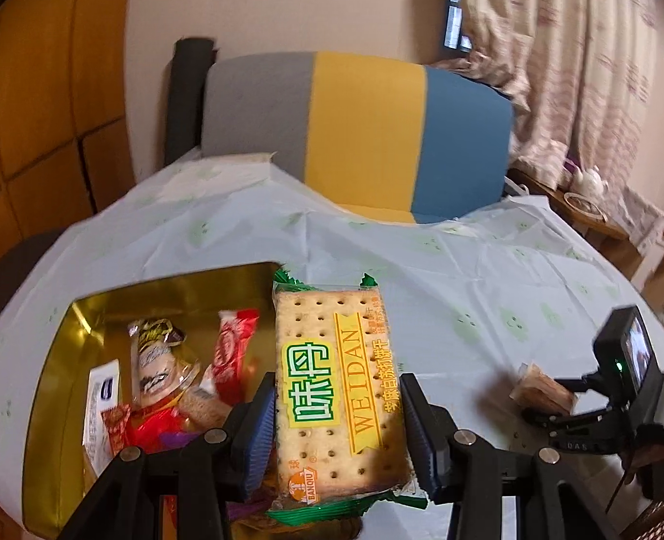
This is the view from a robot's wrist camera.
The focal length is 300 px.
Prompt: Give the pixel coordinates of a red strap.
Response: I can't tell, because I don't see any red strap.

Prompt: Of the two, the cracker pack and point x=215, y=431, which one is farther back? Answer in a sentence.
Response: The farther one is the cracker pack.

Prompt: Where in the image can you see a desk?
Response: x=442, y=276

Prompt: farther from camera: point x=256, y=179 than point x=153, y=227? Answer yes or no.
Response: Yes.

